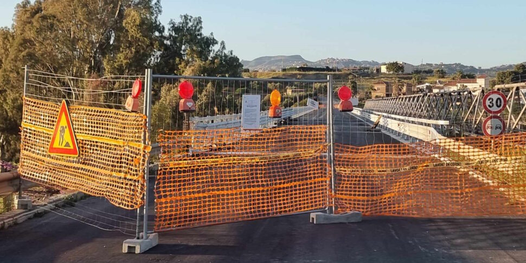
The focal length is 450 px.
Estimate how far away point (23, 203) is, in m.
8.672
